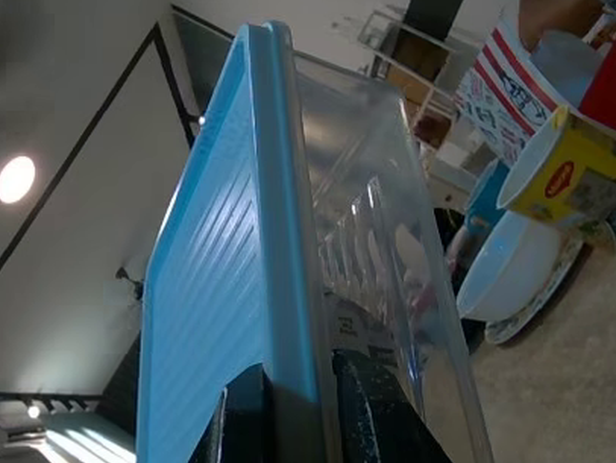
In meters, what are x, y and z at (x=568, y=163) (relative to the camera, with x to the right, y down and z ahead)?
(0.170, -0.044, 0.424)

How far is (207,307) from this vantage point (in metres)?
0.190

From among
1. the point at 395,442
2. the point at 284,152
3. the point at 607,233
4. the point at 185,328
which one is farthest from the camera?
the point at 607,233

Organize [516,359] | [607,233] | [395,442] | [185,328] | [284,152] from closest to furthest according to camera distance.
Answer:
1. [395,442]
2. [284,152]
3. [185,328]
4. [607,233]
5. [516,359]

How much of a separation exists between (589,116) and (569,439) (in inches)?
9.81

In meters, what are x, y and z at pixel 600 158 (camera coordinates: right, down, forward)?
(0.189, -0.046, 0.421)

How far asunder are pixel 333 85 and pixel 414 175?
0.036 meters

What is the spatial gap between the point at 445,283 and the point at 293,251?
56mm

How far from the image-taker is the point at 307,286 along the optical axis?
113 millimetres

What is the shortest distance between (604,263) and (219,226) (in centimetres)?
44.5

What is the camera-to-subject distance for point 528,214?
45.8 centimetres

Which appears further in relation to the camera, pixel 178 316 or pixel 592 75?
pixel 592 75

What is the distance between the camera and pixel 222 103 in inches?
7.76

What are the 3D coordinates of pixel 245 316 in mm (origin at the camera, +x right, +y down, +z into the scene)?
(-17, 23, 160)

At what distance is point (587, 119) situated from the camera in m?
0.509

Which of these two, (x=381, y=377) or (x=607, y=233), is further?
(x=607, y=233)

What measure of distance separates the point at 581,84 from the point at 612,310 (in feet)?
0.586

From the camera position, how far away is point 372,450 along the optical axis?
7.6cm

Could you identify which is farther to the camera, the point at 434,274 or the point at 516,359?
the point at 516,359

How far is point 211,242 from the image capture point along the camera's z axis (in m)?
0.199

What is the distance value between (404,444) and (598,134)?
1.333 feet

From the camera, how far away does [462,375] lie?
0.146m

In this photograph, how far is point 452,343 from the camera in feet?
0.491
